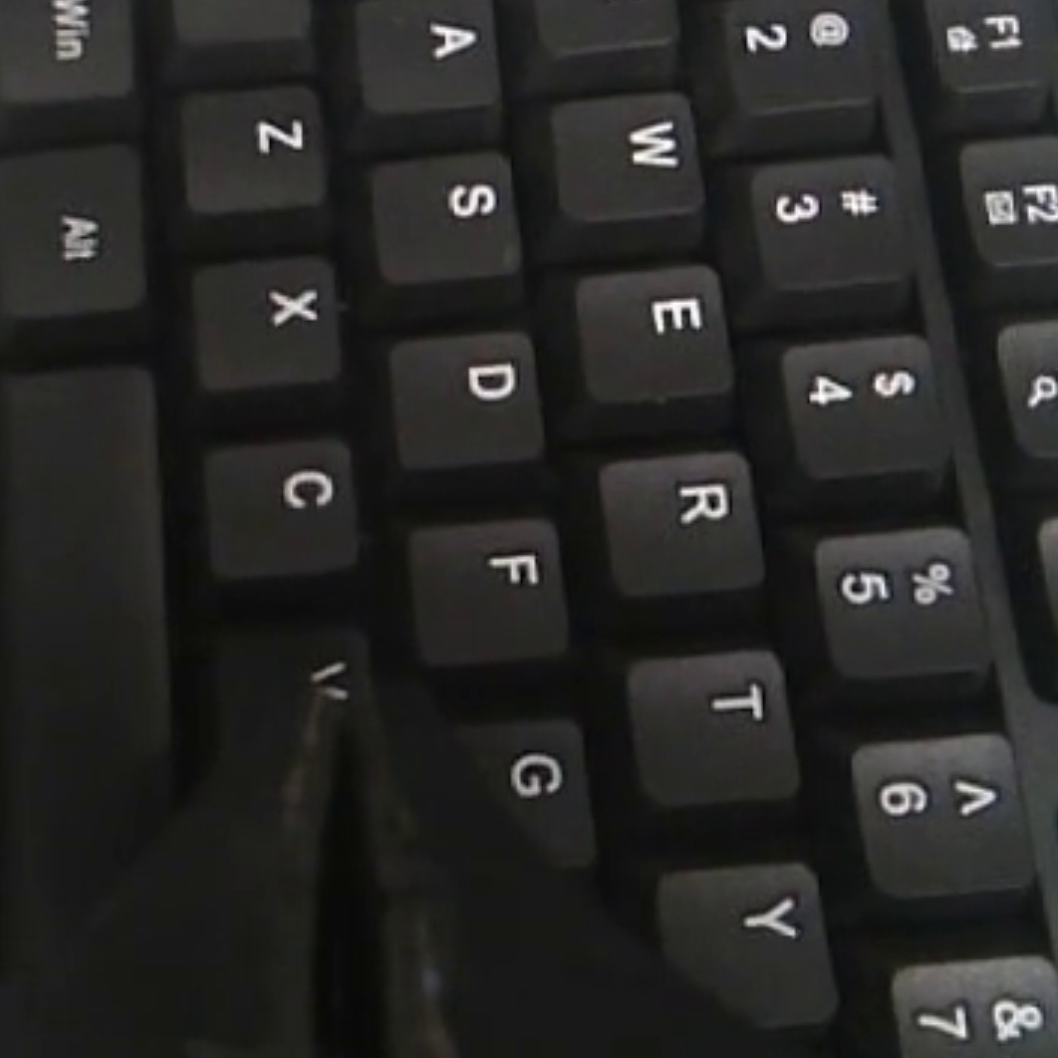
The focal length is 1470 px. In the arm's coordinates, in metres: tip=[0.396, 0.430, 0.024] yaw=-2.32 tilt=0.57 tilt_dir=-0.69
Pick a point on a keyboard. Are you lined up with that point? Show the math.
Keyboard: at (569, 330)
Where the gripper would land: (343, 850)
Gap right in the image ≈ 0.022 m
Gap up in the image ≈ 0.051 m
Image right, in the arm's axes = (cos(yaw), sin(yaw)) = (cos(-2.32), sin(-2.32)) = (-0.681, -0.732)
Image up, in the arm's axes = (-sin(yaw), cos(yaw)) = (0.732, -0.681)
Move = gap right · image right + gap up · image up = 0.022 · (-0.681, -0.732) + 0.051 · (0.732, -0.681) = (0.022, -0.051) m
Target = tip + move = (0.396, 0.430) + (0.022, -0.051) = (0.418, 0.379) m
Length of the move = √(0.022² + (-0.051)²) = 0.056 m
Lined up (within 0.02 m)? 0.056 ≥ 0.02, so no
